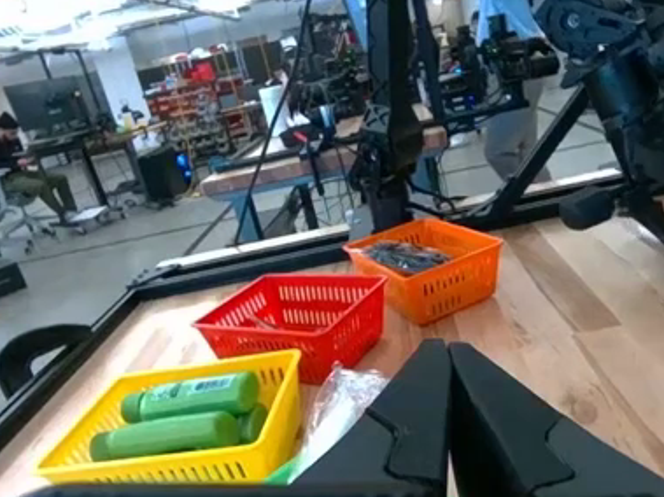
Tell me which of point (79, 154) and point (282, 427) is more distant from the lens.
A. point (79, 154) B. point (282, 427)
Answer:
A. point (79, 154)
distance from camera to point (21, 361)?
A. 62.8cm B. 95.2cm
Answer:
A. 62.8cm
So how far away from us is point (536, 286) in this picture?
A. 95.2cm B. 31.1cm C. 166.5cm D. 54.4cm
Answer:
D. 54.4cm
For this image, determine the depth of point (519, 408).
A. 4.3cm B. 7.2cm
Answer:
B. 7.2cm
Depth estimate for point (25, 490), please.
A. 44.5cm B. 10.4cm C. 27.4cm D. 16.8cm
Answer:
A. 44.5cm
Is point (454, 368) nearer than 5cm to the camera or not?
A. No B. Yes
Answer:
A. No
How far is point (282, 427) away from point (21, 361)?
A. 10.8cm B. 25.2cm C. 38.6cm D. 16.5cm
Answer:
C. 38.6cm
